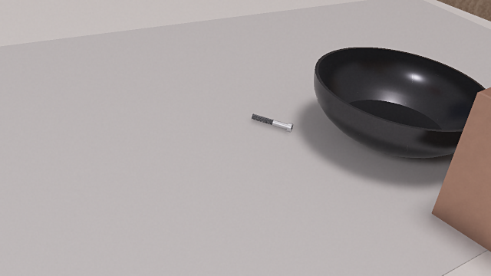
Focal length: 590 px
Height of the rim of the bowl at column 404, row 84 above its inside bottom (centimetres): 2.4
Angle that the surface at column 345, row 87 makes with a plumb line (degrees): 47
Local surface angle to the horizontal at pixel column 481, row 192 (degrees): 90
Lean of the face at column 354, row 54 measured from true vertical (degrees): 5
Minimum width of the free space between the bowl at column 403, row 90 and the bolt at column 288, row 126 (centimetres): 1.6
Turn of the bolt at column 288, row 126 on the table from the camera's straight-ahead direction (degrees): 75
